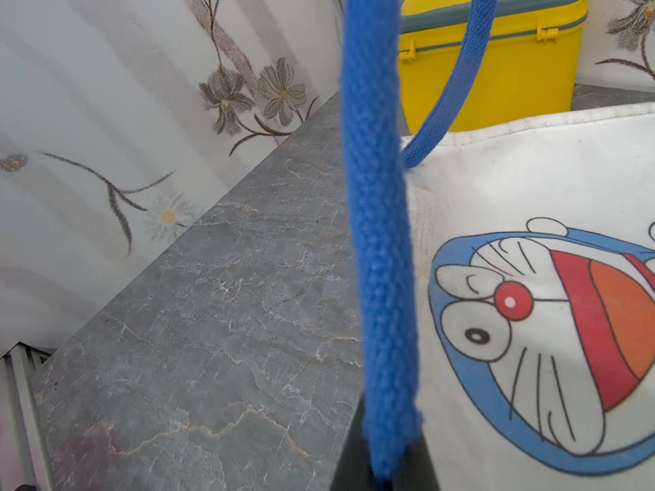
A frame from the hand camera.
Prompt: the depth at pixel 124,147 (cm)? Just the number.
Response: 53.8

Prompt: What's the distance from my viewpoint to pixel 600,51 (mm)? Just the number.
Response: 397

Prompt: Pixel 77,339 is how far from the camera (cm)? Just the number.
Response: 51.8

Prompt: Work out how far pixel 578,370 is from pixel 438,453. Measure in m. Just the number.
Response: 0.075

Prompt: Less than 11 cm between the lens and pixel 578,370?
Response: no

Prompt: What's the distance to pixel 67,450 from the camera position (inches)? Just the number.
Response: 16.3

